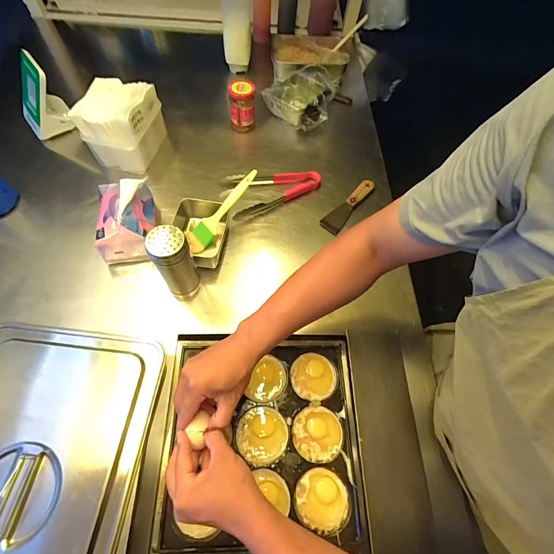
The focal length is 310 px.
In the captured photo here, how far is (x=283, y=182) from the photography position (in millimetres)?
750

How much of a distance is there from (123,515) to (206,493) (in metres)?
0.173

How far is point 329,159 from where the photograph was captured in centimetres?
79.5

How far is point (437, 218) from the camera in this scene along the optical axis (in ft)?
1.003

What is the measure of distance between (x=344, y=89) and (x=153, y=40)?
78.5 cm

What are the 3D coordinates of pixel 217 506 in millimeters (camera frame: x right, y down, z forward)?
(-66, 253, 343)

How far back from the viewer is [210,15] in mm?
1043

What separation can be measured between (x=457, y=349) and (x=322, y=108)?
2.292 ft

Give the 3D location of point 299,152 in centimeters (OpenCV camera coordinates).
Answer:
(6.3, -34.1, 84.9)

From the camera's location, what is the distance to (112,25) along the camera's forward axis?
1.071m

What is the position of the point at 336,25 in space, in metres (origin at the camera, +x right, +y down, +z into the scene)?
(0.220, -0.933, 1.155)

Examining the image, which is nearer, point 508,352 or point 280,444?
point 508,352

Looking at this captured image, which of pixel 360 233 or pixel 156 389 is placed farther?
pixel 156 389

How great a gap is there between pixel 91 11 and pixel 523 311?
1441 mm

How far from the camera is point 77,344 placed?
1.620 ft

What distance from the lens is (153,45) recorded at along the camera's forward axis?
4.000 feet

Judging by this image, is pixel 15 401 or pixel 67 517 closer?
pixel 67 517

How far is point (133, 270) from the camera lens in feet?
2.153

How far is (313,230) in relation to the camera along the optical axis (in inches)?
27.76

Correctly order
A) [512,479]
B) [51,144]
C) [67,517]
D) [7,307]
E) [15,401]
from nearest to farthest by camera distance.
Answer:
[512,479], [67,517], [15,401], [7,307], [51,144]

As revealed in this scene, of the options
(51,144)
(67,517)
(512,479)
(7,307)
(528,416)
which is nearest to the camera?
(528,416)

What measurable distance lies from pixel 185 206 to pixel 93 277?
23.3 cm

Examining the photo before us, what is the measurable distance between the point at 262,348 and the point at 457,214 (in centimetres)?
27.6
